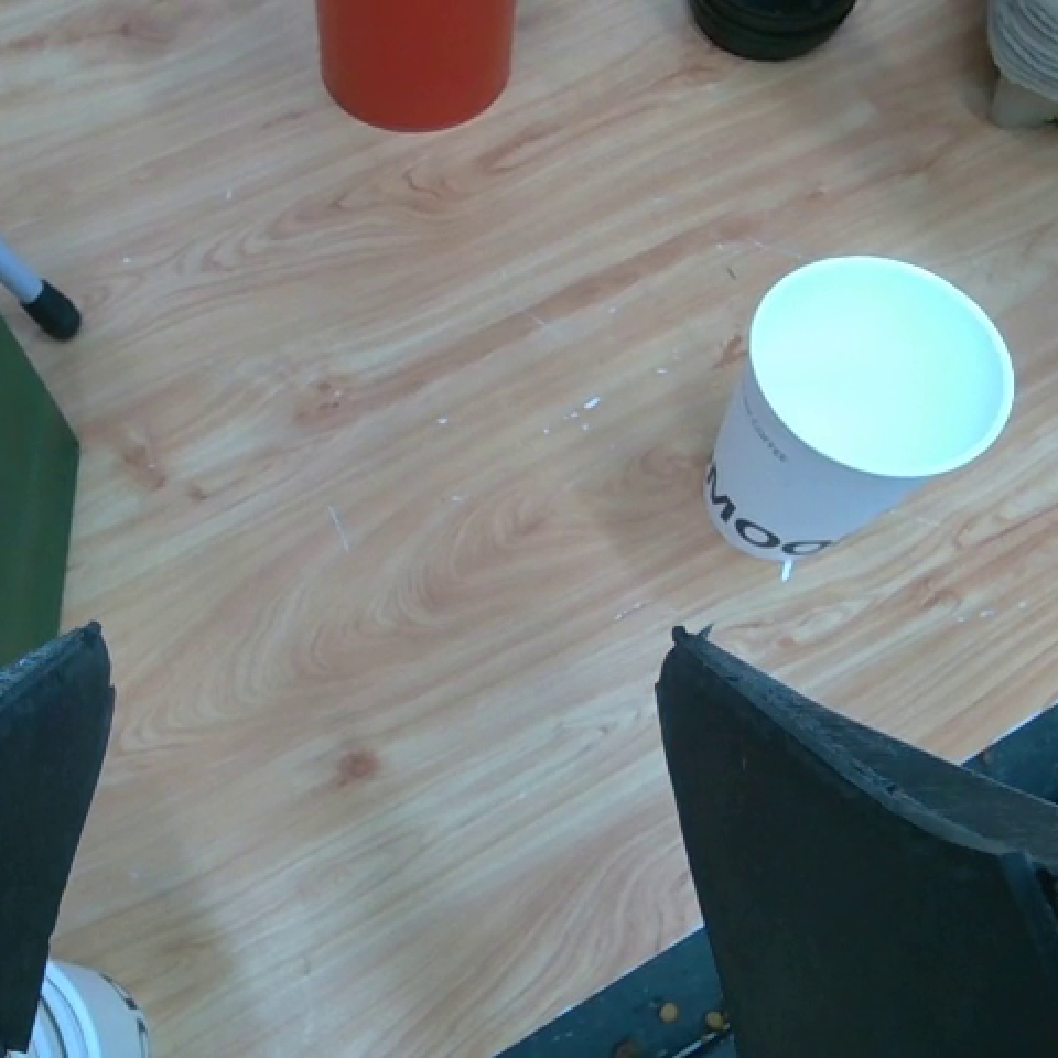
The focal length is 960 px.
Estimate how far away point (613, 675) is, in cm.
39.5
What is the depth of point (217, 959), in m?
0.354
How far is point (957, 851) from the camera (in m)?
0.073
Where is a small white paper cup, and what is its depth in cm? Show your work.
Location: (873, 395)
Endpoints: (772, 286), (899, 498)
Size in the image = √((899 - 772)² + (498 - 286)²) = 247 px
Physical size ≈ 8.5 cm
Distance from the camera = focal length · physical size / size in the image = 960 · 8.5 / 247 = 33.0 cm
